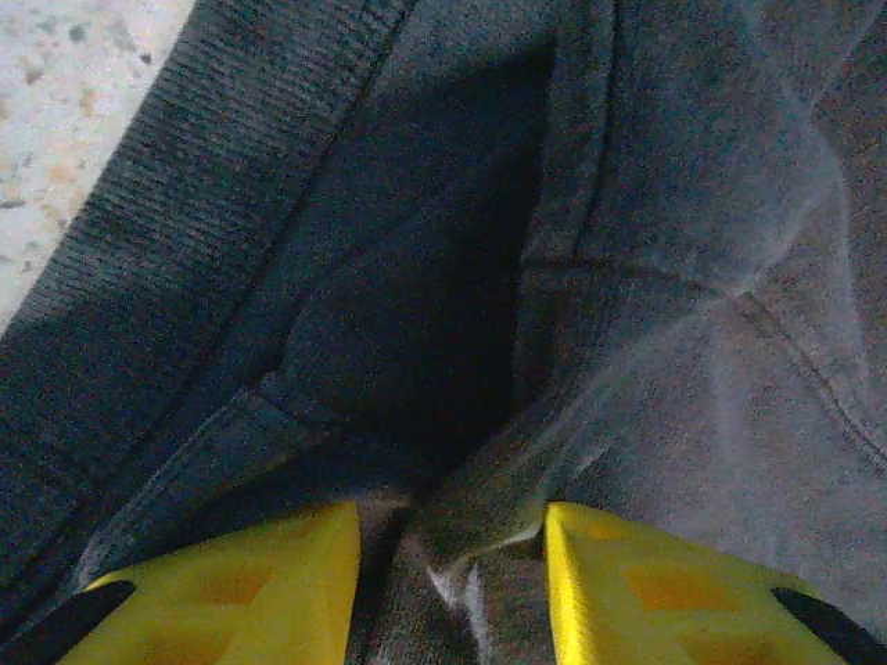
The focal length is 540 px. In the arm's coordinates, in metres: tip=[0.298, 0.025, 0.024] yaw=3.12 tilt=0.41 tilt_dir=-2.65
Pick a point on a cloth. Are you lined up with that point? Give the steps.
Cloth: pixel (291, 308)
Going straight down, the gripper lands at: (450, 529)
Error right in the image ≈ -0.023 m
Error up in the image ≈ 0.040 m
Image right, in the arm's axes = (cos(yaw), sin(yaw)) = (cos(3.12), sin(3.12)) = (-1.000, 0.022)
Image up, in the arm's axes = (-sin(yaw), cos(yaw)) = (-0.022, -1.000)
Move = error right × image right + error up × image up = -0.023 × (-1.000, 0.022) + 0.040 × (-0.022, -1.000) = (0.022, -0.041) m
Goal = tip + move = (0.298, 0.025) + (0.022, -0.041) = (0.320, -0.016) m
Distance to move = √(0.022² + (-0.041)²) = 0.047 m
Lined up (within 0.02 m)? 0.047 ≥ 0.02, so no
